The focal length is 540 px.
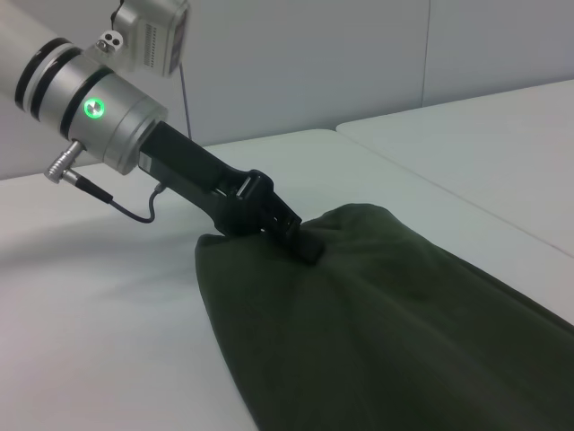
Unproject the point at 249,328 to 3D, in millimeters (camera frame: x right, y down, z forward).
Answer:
(-30, 79, 387)

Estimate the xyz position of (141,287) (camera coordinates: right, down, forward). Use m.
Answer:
(-0.124, 0.058, 0.448)

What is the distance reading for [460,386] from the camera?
0.332 meters

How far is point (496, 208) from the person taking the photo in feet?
1.808

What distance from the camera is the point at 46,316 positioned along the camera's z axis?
418 mm

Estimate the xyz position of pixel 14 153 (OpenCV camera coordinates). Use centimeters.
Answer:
(-34.4, -8.0, 68.1)

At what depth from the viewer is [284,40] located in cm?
76.7

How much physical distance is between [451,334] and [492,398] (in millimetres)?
59

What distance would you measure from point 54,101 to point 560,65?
3.027 ft

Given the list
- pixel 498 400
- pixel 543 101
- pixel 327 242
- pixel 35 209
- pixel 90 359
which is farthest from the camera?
pixel 543 101

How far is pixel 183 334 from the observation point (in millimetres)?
389

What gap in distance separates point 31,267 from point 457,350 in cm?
36.4

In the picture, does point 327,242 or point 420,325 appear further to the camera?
point 327,242

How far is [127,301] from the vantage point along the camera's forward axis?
43.1cm

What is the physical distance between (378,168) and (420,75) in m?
0.299

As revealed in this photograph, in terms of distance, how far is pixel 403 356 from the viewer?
0.355 m

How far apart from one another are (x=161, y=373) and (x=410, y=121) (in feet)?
1.978

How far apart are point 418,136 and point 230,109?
0.269 meters

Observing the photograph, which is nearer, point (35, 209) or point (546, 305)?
point (546, 305)

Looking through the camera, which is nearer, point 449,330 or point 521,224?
point 449,330

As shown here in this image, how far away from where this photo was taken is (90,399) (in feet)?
1.102

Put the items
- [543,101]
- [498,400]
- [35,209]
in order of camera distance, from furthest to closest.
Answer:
[543,101], [35,209], [498,400]

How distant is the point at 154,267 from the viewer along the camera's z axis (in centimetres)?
47.7
